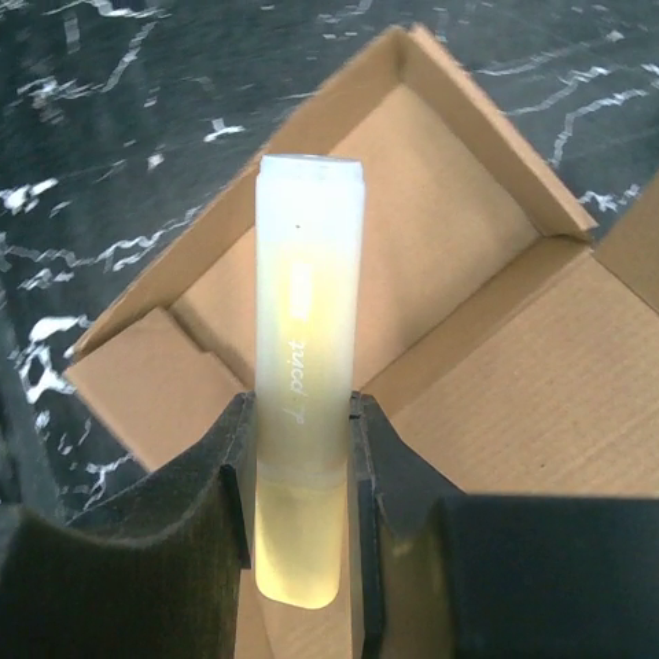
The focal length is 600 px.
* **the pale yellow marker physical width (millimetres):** 22
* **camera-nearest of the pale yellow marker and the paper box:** pale yellow marker
